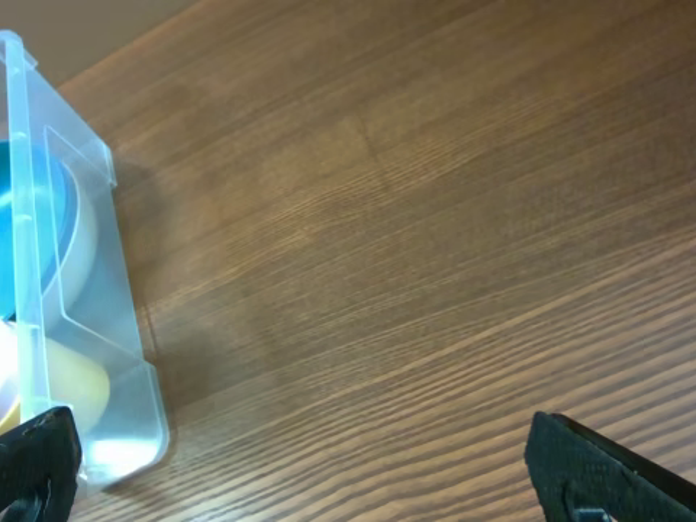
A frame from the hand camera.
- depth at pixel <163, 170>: 44.8 cm
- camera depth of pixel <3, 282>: 40.8 cm
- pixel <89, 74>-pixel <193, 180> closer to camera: Pixel <193, 180>
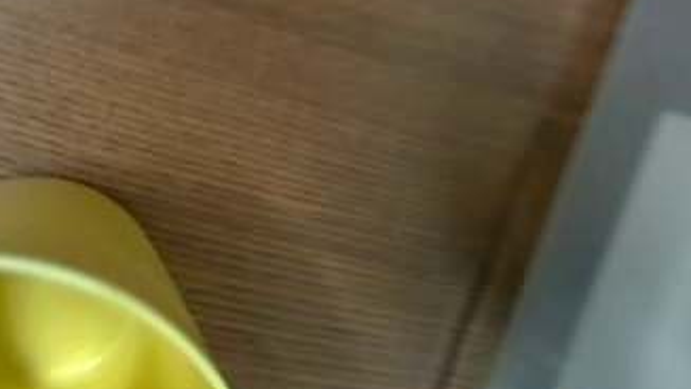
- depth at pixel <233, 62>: 16.0 cm
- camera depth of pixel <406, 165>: 18.1 cm
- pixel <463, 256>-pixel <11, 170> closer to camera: Pixel <11, 170>
